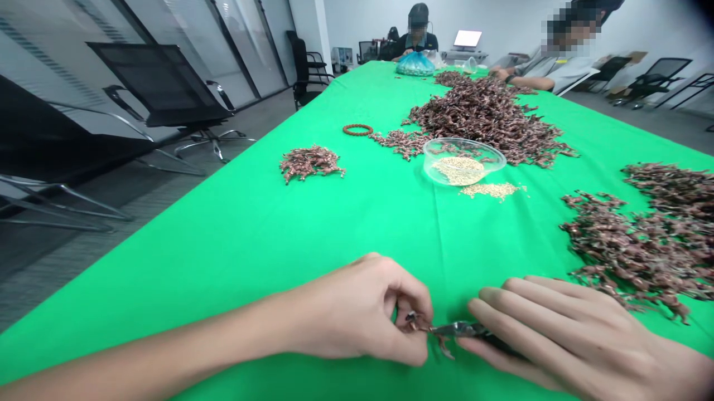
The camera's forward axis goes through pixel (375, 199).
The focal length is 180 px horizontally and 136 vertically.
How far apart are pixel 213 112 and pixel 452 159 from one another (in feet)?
7.349

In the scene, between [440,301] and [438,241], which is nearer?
[440,301]

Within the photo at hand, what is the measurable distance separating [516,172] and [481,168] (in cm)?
10.9

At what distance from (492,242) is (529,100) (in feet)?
3.457

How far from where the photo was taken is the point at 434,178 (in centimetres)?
34.2

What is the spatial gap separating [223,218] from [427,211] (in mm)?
298

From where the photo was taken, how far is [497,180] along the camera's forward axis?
1.153 feet

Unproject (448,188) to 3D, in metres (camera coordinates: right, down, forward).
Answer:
(0.133, -0.027, 0.324)

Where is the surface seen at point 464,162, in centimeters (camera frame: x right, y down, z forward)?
(17.5, -9.8, 35.1)

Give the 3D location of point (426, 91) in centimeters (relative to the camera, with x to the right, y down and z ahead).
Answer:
(24.9, -71.3, 87.5)

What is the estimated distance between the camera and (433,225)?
25.8 centimetres

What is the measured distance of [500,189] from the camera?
0.328 meters

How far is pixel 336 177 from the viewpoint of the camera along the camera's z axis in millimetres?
329

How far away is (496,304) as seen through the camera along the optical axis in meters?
0.128

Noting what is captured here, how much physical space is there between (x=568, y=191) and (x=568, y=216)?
0.088m

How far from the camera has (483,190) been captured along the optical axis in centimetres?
32.4

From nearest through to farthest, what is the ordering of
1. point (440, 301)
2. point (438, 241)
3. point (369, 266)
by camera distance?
point (369, 266) < point (440, 301) < point (438, 241)

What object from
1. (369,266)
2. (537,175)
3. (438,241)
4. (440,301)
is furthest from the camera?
(537,175)

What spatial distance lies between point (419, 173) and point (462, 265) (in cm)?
22.6

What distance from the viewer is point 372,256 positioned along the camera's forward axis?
16.7cm

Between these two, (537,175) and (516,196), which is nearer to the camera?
(516,196)

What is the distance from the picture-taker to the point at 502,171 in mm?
378

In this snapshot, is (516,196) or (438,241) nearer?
(438,241)
